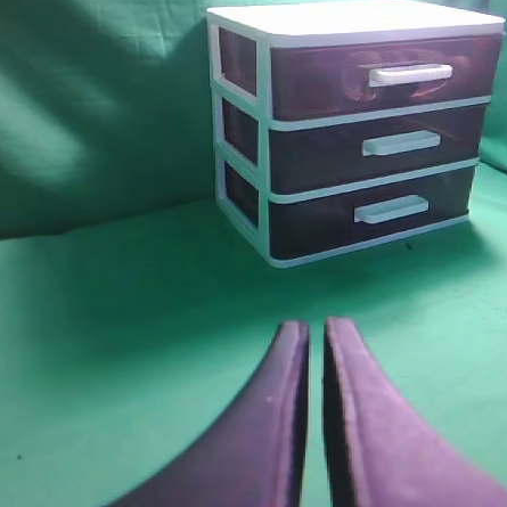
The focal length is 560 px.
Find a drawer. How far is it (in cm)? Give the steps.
Location: (317, 82)
Endpoints: (385, 44), (389, 108)
Apparent size = sqrt((389 - 385)^2 + (108 - 44)^2) = 64 px
Physical size ≈ 7.6 cm
Distance from the camera = focal length * physical size / apparent size = 560 * 7.6 / 64 = 66.5 cm
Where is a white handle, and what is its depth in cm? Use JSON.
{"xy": [375, 213], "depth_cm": 73.3}
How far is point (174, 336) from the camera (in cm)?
58.0
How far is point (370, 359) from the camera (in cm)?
9.6
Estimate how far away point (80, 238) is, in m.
0.75
